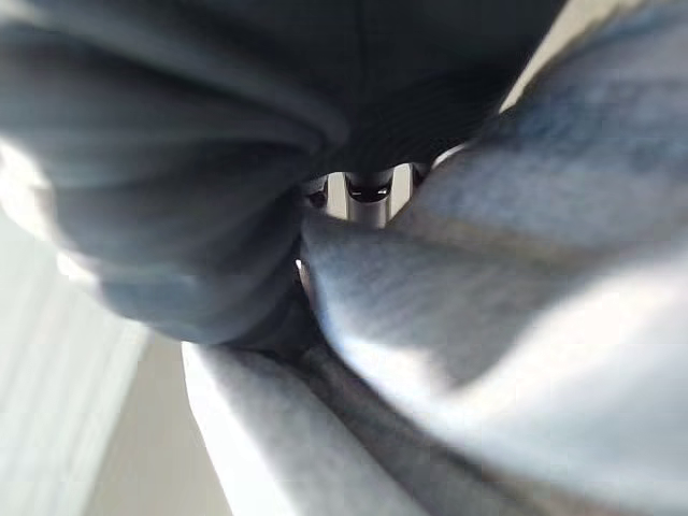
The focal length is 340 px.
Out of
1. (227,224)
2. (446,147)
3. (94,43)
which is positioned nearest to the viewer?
(94,43)

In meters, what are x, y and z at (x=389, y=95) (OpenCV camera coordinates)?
(0.012, -0.034, 0.064)

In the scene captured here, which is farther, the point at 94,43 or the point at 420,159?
the point at 420,159

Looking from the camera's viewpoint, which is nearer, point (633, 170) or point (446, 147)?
point (633, 170)

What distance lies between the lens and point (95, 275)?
6.5 centimetres

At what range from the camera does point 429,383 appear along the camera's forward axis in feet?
0.214

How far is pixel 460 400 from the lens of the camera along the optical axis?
61 mm

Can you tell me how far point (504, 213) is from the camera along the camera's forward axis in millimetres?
71

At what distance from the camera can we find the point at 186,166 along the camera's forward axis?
2.13 inches

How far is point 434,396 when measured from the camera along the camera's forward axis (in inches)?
2.54

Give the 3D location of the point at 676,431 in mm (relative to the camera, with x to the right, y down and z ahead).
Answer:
(47, 21, 45)

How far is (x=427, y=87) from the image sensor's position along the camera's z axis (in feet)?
0.211

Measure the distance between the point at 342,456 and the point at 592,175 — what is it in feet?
0.238

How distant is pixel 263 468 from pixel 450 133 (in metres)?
0.085

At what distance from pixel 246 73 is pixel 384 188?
0.247 ft

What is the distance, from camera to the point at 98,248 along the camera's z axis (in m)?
0.057

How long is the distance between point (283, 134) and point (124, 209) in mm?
29
